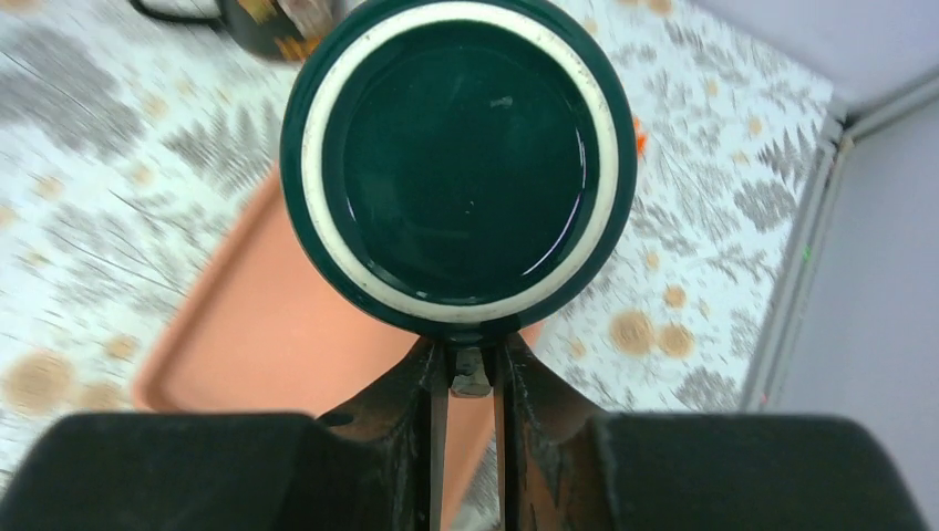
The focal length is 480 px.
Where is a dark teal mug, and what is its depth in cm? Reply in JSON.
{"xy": [457, 141], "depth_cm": 10.4}
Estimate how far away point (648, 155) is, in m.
0.452
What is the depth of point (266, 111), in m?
0.396
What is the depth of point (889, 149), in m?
0.483
